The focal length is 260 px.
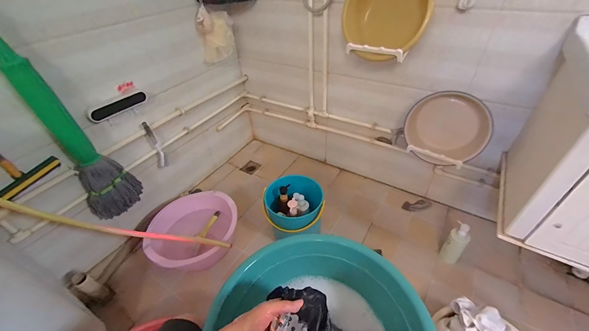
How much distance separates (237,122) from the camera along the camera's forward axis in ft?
5.514

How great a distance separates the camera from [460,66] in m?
0.979

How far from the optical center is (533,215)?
690mm

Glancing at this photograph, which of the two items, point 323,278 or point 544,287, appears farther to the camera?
point 544,287

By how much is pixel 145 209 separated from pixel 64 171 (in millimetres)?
448

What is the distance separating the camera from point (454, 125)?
40.34 inches

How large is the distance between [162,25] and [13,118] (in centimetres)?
61.9

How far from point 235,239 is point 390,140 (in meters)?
0.917

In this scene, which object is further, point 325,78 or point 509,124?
point 325,78

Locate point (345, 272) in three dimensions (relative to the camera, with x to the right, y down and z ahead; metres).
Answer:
(0.134, 0.278, 0.673)

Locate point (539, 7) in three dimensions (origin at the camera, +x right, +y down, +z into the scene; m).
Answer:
(0.744, -0.481, 0.781)

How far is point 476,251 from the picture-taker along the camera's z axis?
121.4 centimetres

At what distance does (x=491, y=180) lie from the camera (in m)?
1.139

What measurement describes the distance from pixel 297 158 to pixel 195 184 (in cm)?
65.9

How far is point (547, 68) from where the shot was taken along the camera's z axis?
2.759 feet

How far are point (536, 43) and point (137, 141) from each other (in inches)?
59.86

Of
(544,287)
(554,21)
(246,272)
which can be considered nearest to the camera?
(246,272)

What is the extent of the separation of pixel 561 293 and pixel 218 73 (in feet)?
6.062

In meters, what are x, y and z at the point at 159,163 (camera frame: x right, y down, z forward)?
(-0.667, -0.012, 1.273)

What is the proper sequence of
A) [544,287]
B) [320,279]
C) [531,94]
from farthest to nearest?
[544,287] > [531,94] > [320,279]

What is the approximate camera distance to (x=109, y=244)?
3.852 ft

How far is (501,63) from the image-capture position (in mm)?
906
